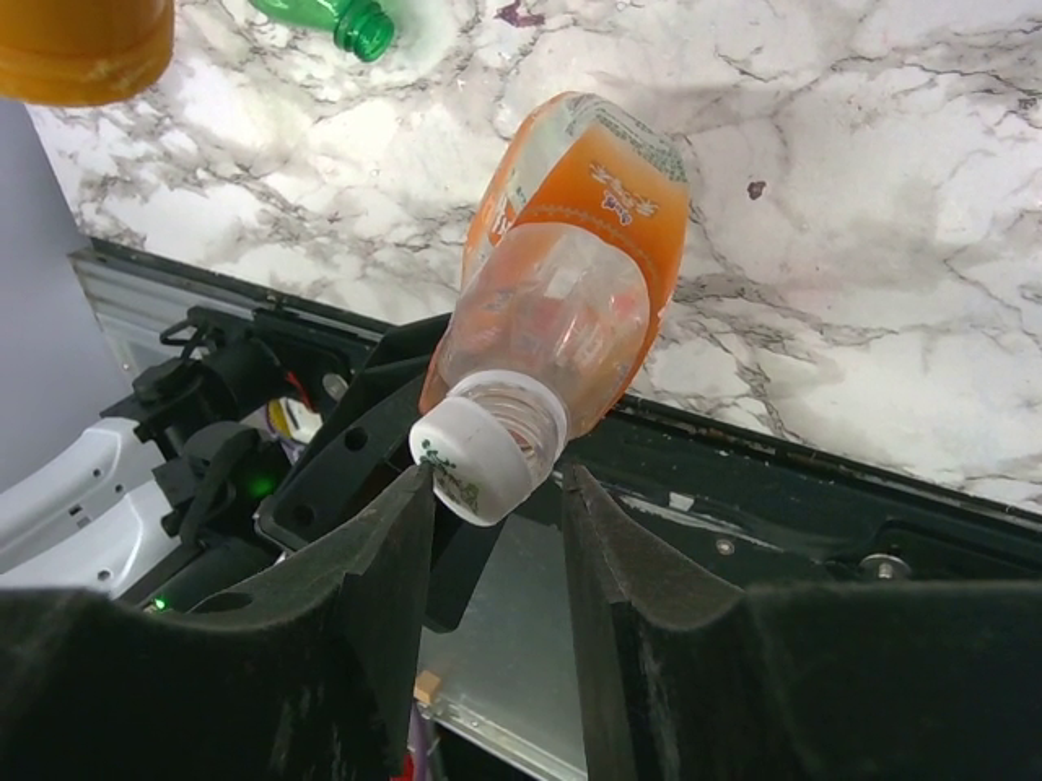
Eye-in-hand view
Would the cap at (482,479) have a bigger row number than the orange bottle at (573,251) in an image array where row 0 is the top? Return JSON. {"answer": "yes"}
If the photo were rotated 90 degrees clockwise, which would be further right: the cap at (482,479) or the orange bottle at (573,251)? Return JSON. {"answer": "the orange bottle"}
